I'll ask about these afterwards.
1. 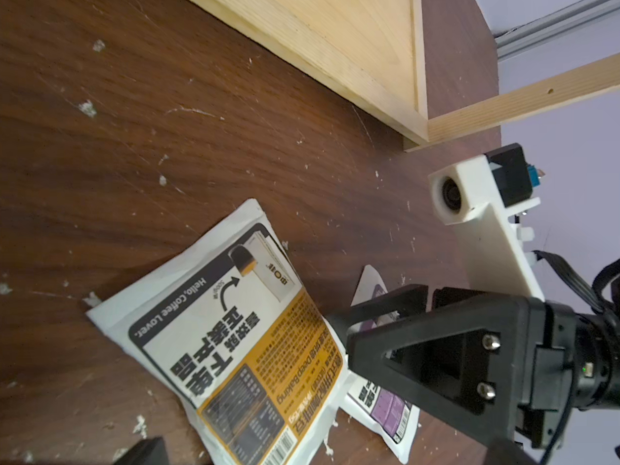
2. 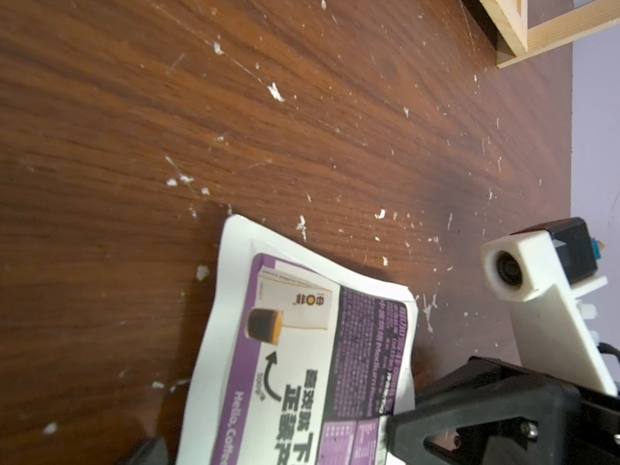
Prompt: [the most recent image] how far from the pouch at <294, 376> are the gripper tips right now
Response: 26 millimeters

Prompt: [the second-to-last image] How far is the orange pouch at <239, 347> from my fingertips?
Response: 73 millimeters

